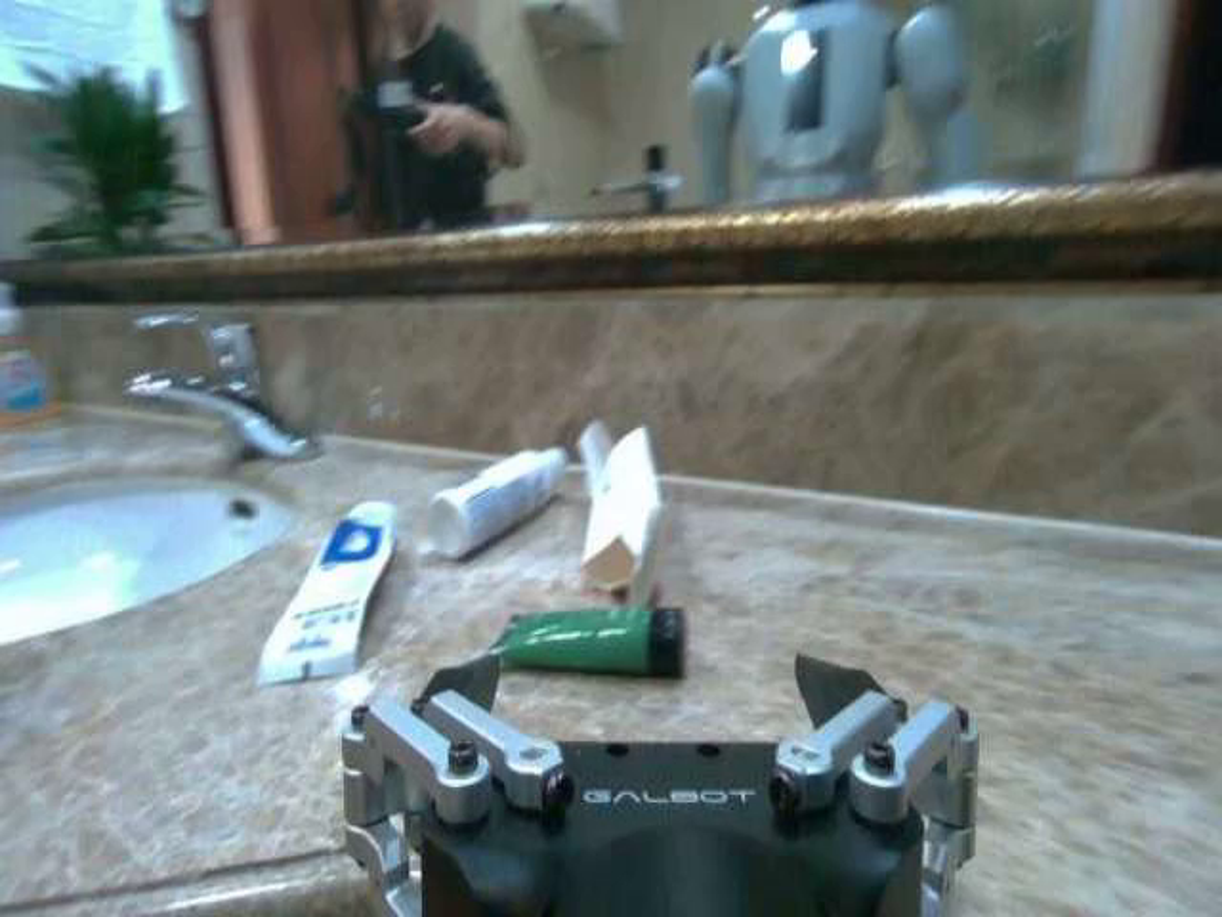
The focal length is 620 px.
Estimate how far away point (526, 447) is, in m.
0.647
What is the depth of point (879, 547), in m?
0.433
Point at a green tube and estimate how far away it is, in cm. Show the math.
Position in the image: (617, 640)
Edges: (505, 634), (683, 644)
Span in pixels = √((683 − 505)² + (644 − 634)²) = 178 px
Actual span ≈ 9.5 cm
Distance from the camera = focal length × actual span ÷ span in pixels = 620 × 9.5 ÷ 178 = 33.1 cm
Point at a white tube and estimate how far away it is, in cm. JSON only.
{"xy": [468, 514], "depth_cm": 43.6}
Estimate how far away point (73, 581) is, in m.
0.601
